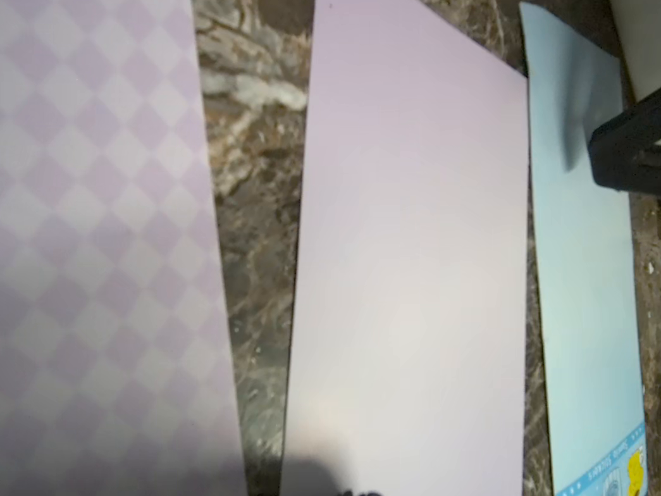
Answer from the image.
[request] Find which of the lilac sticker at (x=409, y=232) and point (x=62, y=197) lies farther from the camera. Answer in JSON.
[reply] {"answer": "lilac sticker at (x=409, y=232)"}
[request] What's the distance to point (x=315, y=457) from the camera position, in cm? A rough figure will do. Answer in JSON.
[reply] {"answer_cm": 9}
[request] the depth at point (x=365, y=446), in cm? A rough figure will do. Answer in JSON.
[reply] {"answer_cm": 10}
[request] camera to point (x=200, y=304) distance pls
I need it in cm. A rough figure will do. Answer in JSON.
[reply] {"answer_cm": 8}
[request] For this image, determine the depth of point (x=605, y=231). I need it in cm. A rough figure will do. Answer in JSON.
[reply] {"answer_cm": 19}
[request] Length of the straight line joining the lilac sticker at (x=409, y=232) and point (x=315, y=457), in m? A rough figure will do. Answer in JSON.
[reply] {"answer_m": 0.06}
